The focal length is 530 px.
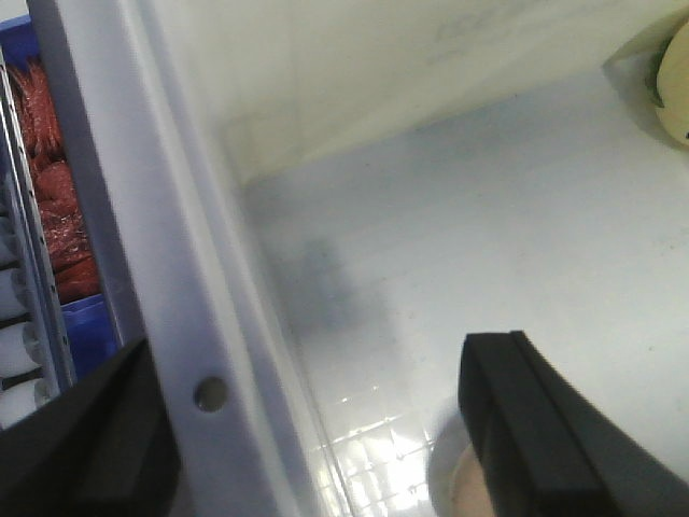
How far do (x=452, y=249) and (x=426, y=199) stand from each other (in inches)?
1.39

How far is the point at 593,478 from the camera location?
70 millimetres

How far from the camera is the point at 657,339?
12.44 inches

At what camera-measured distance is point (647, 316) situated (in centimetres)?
32.0

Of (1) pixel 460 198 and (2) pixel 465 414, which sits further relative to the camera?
(1) pixel 460 198

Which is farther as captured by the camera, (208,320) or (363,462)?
(363,462)

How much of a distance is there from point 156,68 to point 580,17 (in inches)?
8.95

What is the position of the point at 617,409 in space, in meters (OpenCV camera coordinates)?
(0.163, 0.100, 0.306)

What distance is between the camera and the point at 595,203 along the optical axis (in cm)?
33.9

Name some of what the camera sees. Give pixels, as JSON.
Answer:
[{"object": "pinkish ball", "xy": [462, 486]}]

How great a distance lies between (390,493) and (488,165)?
0.205 metres

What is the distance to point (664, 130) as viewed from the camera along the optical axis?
35.0 centimetres

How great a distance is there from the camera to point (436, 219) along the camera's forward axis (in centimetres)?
33.4

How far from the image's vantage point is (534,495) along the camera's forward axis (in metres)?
0.071

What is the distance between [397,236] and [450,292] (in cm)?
4.7

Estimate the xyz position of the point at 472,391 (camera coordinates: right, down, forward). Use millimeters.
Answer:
(27, 31, 104)

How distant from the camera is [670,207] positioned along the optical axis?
13.33 inches
